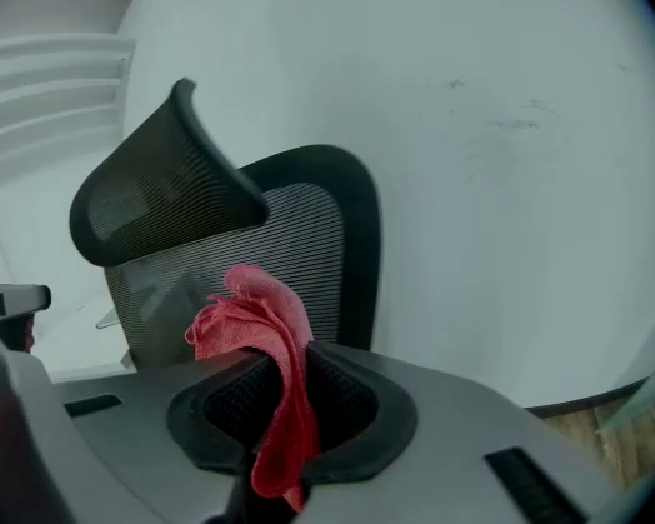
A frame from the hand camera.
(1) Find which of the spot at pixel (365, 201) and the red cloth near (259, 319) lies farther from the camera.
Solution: spot at pixel (365, 201)
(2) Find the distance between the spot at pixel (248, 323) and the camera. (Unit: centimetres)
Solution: 11.1
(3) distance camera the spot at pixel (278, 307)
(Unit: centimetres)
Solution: 11.5
